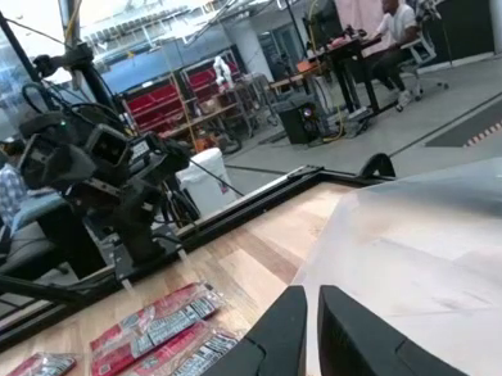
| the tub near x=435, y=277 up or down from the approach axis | down |
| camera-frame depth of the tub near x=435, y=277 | 396mm |
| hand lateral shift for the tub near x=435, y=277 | 145mm to the right |
